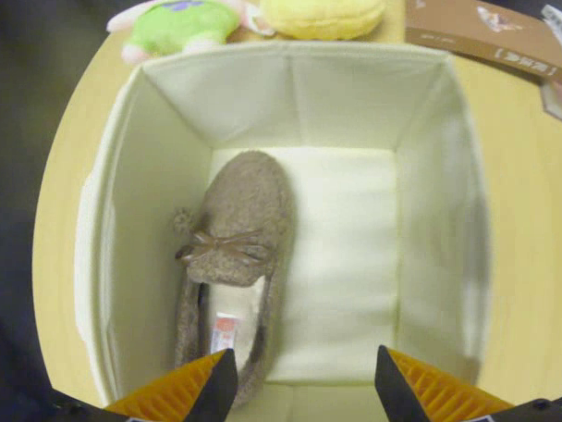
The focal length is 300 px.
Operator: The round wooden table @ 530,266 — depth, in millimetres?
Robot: It's roughly 256 mm from the lens.
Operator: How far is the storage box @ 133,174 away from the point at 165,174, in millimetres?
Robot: Roughly 41 mm in a straight line.
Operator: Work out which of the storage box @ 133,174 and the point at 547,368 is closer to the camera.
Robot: Pretty sure it's the storage box @ 133,174.
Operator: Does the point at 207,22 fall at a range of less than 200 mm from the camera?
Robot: No
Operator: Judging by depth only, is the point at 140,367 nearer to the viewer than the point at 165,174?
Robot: Yes
